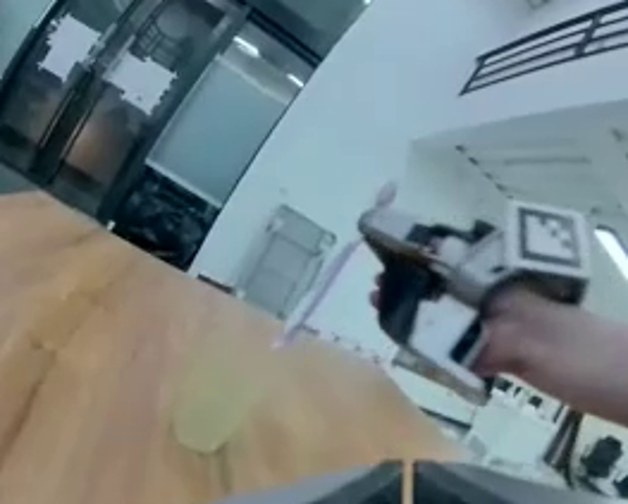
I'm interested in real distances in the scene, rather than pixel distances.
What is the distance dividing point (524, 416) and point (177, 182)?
153.49 inches

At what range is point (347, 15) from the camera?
3.117m

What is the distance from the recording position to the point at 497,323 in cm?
22.2

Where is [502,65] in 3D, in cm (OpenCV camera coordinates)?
(151.2, -161.9, 261.1)

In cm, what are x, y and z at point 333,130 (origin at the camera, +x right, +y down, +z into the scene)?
(14.1, -102.5, 298.5)

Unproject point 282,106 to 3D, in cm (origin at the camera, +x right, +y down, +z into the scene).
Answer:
(-29.6, -128.4, 314.4)

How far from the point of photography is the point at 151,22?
9.158ft

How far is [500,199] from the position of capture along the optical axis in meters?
3.320

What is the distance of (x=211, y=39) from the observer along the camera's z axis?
2.918 meters

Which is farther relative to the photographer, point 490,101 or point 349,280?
point 349,280

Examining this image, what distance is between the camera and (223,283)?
9.807ft

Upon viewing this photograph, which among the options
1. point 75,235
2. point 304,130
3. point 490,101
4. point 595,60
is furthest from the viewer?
point 304,130

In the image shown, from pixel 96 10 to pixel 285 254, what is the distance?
265.0cm

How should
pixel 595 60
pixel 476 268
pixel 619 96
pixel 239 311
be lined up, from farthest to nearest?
pixel 595 60
pixel 619 96
pixel 239 311
pixel 476 268

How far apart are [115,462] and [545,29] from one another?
11.088 feet

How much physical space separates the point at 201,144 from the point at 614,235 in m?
3.297

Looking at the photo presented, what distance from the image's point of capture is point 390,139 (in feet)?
10.042

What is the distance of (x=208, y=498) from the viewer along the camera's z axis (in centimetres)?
24.8

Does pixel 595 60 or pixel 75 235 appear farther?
pixel 595 60

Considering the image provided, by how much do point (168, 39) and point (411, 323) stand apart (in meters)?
3.445

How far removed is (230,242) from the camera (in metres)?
2.976

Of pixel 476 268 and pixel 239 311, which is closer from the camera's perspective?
pixel 476 268

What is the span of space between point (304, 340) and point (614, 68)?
6.243 feet
